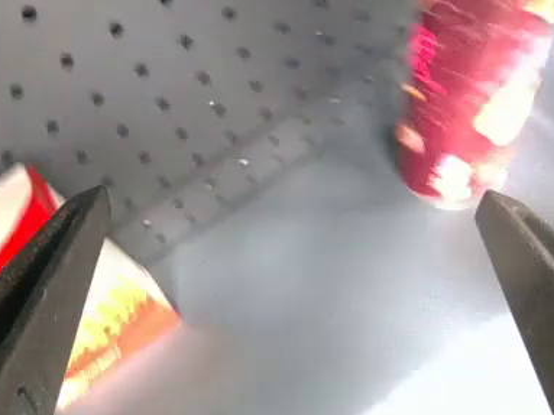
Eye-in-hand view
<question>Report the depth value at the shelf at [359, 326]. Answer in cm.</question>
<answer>approximately 28.3 cm</answer>
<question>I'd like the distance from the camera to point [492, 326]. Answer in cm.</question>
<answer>approximately 27.0 cm</answer>
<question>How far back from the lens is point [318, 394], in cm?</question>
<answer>approximately 27.0 cm</answer>
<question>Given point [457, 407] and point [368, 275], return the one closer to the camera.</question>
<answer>point [457, 407]</answer>
